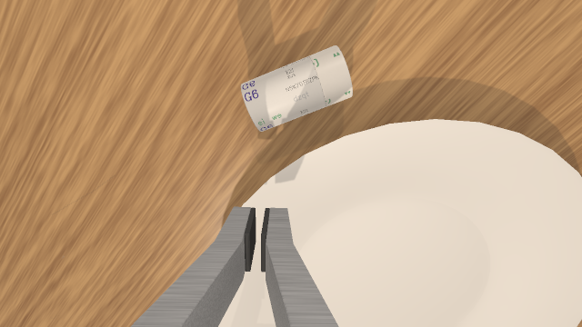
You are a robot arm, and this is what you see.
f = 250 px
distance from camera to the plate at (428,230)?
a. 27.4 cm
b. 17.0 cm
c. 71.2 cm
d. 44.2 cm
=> b
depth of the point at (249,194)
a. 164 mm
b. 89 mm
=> a
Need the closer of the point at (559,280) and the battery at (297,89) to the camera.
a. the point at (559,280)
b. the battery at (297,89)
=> b
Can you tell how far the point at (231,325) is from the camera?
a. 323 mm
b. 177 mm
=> b
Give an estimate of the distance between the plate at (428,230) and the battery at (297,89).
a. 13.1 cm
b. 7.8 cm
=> a
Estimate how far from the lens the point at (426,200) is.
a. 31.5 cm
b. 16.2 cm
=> b
